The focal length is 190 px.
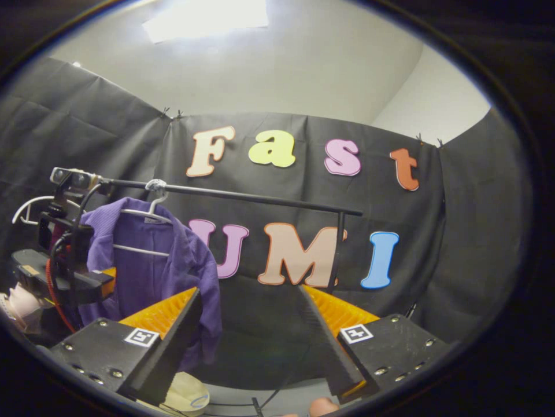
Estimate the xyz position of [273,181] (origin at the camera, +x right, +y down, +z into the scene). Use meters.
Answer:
(-0.018, -0.139, 0.837)

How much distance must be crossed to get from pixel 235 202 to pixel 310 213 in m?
0.34

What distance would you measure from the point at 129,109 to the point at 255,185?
3.143 feet

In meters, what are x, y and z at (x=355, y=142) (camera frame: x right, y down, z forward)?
(0.430, -0.397, 0.876)

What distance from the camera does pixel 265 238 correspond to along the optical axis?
2.540ft

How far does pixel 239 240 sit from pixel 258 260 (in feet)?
0.42

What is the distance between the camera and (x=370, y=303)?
662 mm

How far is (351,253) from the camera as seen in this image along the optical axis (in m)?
0.73

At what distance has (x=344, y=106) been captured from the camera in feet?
5.97

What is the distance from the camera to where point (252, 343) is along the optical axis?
0.66m

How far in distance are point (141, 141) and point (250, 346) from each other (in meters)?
1.41

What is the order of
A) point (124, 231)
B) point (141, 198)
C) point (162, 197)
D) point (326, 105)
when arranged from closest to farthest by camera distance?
point (124, 231) → point (162, 197) → point (141, 198) → point (326, 105)

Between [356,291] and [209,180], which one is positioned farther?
[209,180]

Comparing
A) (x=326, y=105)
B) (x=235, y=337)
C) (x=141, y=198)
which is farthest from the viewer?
(x=326, y=105)

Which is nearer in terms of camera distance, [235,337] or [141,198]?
[235,337]

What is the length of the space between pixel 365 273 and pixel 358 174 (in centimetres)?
50.7

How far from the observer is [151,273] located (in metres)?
0.34

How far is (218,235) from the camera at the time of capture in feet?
2.63

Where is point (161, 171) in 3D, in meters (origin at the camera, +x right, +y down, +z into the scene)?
(-0.659, -0.250, 0.896)

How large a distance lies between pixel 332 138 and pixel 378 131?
1.074 feet

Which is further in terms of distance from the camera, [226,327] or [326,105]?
[326,105]

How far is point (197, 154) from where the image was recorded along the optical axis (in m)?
0.92

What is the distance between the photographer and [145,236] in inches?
13.80
